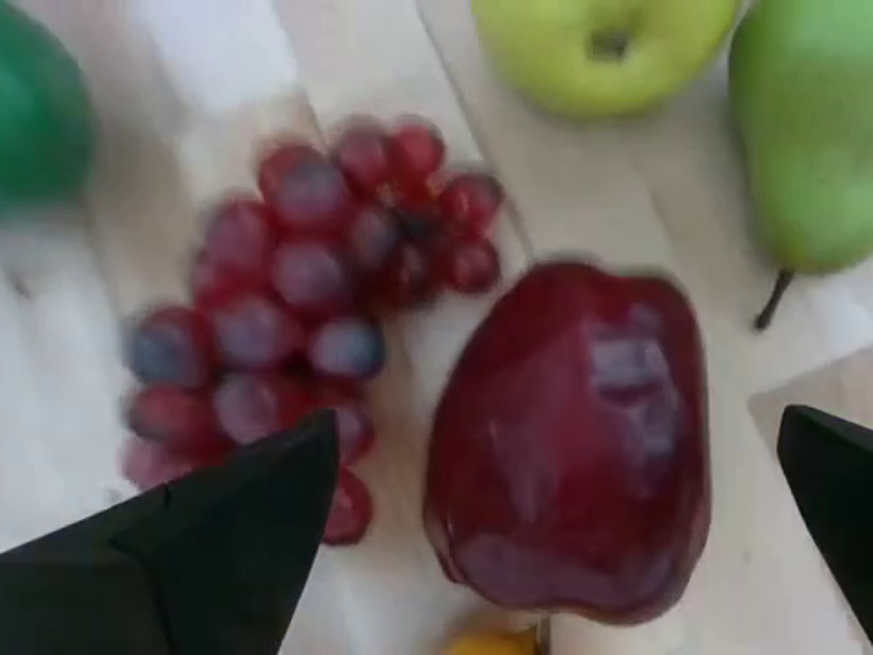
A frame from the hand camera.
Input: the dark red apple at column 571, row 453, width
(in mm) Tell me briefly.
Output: Something like 57 millimetres.
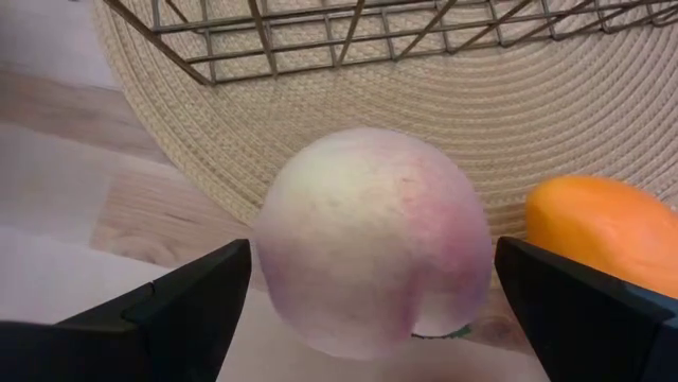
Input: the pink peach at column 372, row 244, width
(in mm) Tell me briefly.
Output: Something like 73 millimetres.
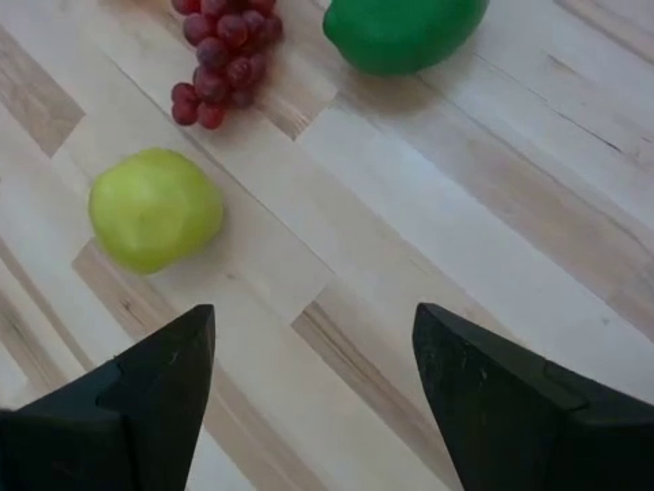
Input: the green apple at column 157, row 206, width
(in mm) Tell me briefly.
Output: Something like 75 millimetres.
